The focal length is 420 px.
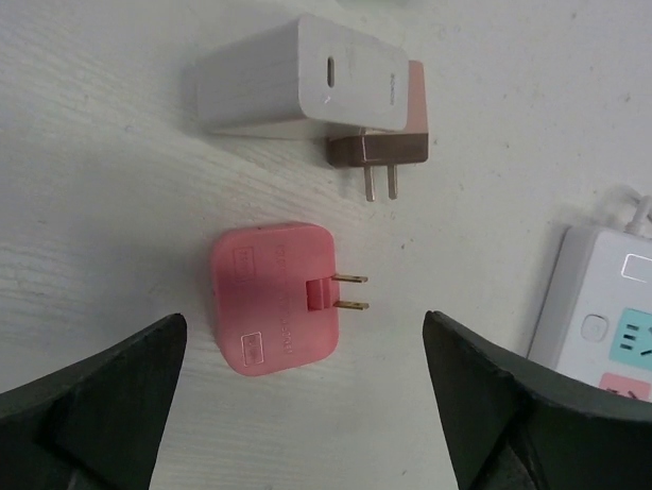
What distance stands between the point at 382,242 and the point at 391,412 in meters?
0.100

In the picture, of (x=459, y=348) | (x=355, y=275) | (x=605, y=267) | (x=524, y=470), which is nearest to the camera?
(x=524, y=470)

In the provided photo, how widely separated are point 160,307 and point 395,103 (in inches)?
4.94

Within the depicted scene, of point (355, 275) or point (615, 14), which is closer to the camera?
point (355, 275)

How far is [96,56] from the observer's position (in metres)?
0.153

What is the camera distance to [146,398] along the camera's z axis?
11.3 centimetres

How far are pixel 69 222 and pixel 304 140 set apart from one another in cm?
10.2

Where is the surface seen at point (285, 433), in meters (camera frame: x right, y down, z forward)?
(-0.021, 0.096, 0.209)

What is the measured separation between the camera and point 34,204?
0.152 m

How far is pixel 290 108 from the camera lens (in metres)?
0.118

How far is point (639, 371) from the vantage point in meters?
0.252

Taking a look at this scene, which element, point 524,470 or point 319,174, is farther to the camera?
point 319,174

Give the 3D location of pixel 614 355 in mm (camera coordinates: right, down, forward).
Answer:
(177, 68, 249)

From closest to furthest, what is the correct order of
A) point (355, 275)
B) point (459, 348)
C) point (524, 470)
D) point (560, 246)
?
point (524, 470), point (459, 348), point (355, 275), point (560, 246)

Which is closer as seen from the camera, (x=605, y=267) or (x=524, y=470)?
(x=524, y=470)

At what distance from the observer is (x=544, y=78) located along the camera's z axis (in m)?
0.244

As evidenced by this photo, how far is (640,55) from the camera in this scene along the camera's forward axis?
0.276 metres

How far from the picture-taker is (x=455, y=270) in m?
0.238

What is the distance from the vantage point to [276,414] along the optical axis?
0.675 feet

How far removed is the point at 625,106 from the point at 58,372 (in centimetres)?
34.5

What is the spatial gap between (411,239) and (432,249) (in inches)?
0.62

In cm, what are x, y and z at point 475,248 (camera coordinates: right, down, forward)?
(8.7, 0.2, 24.2)

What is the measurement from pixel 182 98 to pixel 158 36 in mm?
24
